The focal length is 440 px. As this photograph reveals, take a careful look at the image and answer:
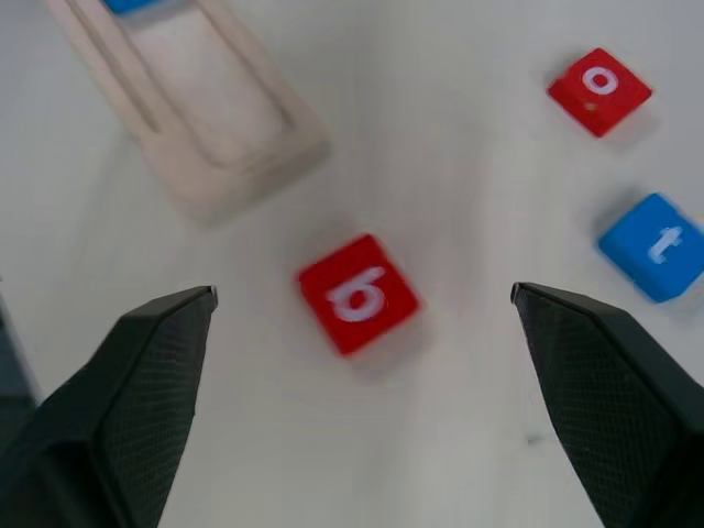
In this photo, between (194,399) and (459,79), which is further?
(459,79)

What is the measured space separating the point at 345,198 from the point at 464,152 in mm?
59

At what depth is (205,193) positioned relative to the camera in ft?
0.597

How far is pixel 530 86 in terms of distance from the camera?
21.0 cm

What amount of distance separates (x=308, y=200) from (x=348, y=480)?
0.108m

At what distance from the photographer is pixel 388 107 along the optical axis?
203mm

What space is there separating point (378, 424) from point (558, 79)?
0.171m

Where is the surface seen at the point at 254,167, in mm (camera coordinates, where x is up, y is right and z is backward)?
(41, -38, -186)

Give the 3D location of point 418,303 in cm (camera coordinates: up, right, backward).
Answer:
(-1.4, 2.7, -15.9)

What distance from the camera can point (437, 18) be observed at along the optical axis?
0.734 ft

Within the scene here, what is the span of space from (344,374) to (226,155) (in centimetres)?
10.5

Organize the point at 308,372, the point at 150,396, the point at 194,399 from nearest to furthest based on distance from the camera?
the point at 150,396
the point at 194,399
the point at 308,372

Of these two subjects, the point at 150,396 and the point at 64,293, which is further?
the point at 64,293

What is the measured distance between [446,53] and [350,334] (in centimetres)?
15.2

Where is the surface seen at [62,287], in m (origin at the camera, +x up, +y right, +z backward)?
(-0.009, -0.112, -0.172)

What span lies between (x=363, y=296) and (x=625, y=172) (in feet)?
0.443

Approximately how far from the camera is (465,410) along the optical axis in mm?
160

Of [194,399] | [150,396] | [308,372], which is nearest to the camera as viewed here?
[150,396]

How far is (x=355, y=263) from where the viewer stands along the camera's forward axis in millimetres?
162

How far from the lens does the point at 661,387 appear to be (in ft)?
0.200

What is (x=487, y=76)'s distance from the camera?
0.694ft

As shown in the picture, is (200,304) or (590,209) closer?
(200,304)

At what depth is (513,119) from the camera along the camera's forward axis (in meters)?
0.203
